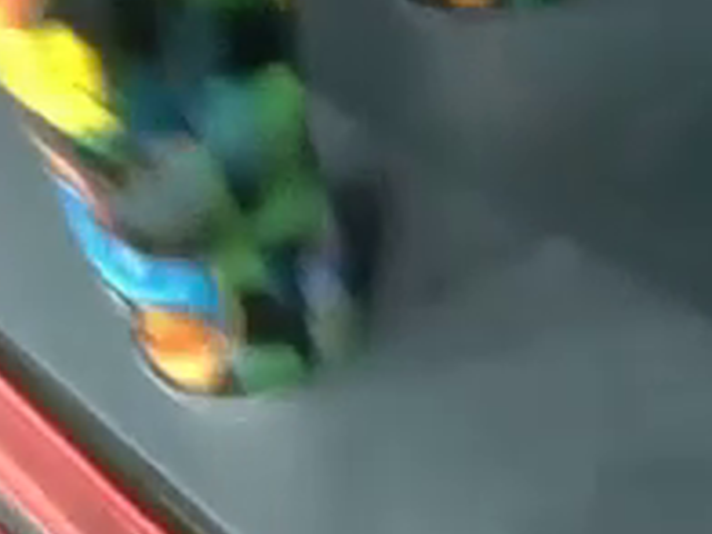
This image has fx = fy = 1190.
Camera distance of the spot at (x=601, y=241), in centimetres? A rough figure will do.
34 cm
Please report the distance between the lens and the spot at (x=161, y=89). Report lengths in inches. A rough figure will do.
9 in
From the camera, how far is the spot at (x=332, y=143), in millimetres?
376 mm
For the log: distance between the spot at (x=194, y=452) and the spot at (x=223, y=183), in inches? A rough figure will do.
4 in
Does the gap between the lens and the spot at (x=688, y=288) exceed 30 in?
no
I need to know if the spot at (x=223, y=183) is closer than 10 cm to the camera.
no
